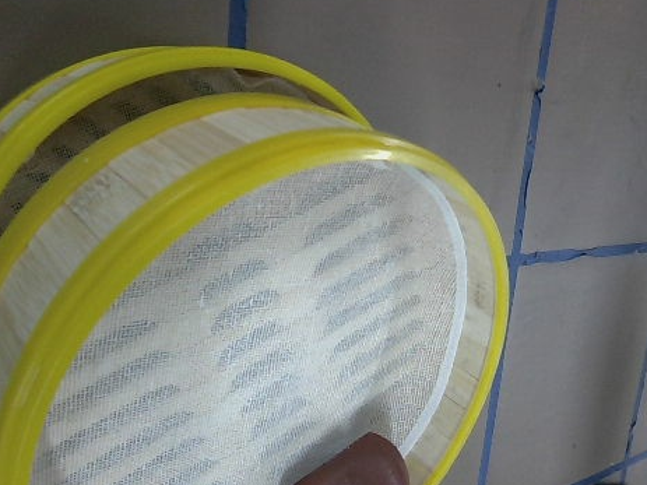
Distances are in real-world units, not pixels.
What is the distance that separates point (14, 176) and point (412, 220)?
0.158 metres

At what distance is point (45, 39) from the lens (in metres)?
0.281

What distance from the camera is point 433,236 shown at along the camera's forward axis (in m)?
0.293

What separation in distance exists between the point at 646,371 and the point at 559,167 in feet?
0.959

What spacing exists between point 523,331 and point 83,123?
38.3 centimetres

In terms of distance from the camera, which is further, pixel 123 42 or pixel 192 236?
pixel 123 42

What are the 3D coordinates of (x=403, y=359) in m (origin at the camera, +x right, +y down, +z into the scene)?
(0.040, 0.060, 0.326)

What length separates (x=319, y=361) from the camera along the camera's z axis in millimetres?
294

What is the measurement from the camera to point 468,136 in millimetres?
440

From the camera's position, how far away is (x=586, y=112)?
1.666ft

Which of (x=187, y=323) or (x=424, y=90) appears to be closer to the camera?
(x=187, y=323)

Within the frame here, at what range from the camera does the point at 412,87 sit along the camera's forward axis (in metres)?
0.403

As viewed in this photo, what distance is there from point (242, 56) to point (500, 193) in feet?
0.849

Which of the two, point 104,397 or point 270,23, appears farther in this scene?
point 270,23

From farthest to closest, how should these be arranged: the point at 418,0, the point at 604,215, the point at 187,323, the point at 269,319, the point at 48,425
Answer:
1. the point at 604,215
2. the point at 418,0
3. the point at 269,319
4. the point at 187,323
5. the point at 48,425

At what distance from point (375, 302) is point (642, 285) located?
0.425 metres

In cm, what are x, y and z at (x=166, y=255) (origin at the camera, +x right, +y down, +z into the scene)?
(-5.4, 0.4, 22.5)

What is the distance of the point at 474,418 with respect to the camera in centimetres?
32.4

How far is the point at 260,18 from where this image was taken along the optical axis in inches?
13.23

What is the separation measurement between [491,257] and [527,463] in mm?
356

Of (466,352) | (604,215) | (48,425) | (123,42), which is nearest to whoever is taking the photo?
(48,425)

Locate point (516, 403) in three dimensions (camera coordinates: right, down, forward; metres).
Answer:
(0.163, 0.136, 0.538)

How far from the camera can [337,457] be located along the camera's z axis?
0.999ft
